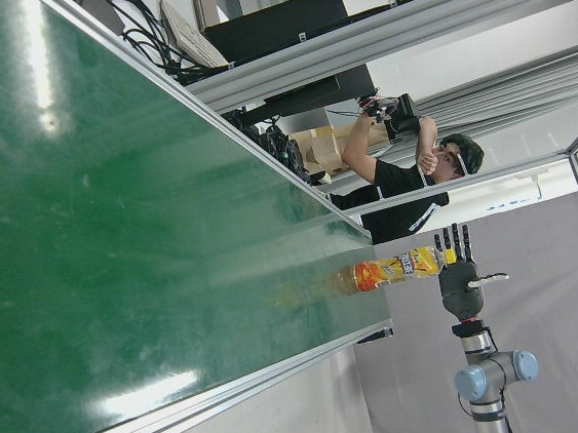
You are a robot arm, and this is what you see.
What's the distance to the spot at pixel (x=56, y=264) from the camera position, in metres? 0.237m
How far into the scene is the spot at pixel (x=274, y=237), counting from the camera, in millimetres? 580mm
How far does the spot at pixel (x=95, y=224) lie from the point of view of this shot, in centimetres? 27.3cm
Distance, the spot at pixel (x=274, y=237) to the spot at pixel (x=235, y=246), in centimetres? 12.7cm
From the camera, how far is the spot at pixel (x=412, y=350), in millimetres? 1662mm
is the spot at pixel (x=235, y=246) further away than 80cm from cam Nope
